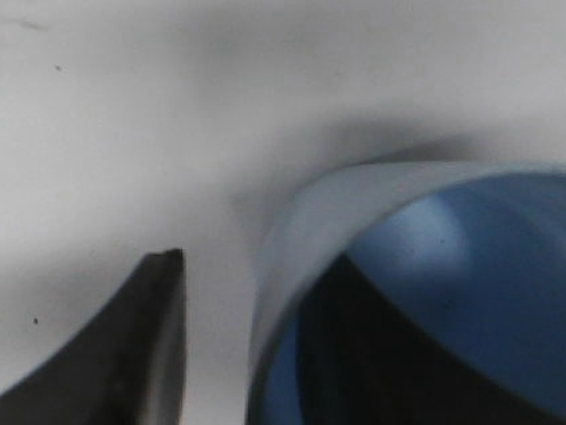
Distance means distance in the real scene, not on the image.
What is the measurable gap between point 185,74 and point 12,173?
49 mm

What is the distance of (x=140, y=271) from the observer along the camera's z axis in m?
0.115

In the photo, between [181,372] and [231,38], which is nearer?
[181,372]

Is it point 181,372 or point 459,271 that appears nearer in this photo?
point 181,372

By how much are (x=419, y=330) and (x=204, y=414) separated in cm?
9.5

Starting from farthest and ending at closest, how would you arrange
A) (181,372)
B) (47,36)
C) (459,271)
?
(459,271)
(47,36)
(181,372)

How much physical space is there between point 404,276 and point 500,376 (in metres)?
0.032

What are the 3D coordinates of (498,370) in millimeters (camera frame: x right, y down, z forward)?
(52, 38, 171)

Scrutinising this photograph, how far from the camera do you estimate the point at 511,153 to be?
17.5cm

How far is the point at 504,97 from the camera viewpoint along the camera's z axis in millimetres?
172

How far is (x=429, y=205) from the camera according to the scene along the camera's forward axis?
17.4 cm

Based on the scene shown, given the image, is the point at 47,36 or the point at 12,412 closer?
the point at 12,412

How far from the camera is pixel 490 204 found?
172mm

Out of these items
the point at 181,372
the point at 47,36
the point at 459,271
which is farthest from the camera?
the point at 459,271

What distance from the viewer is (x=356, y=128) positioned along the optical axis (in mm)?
169

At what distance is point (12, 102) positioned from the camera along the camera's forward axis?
0.157 metres

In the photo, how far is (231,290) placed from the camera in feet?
0.563

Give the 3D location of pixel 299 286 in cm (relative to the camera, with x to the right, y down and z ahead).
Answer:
(0.3, 1.4, 12.9)

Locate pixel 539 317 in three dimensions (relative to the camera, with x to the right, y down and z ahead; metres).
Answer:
(0.061, 0.025, 0.167)

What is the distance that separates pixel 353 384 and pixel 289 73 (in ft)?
0.314

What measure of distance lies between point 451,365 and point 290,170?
89 mm

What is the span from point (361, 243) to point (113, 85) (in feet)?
0.247

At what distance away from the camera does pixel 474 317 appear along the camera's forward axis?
17.5cm
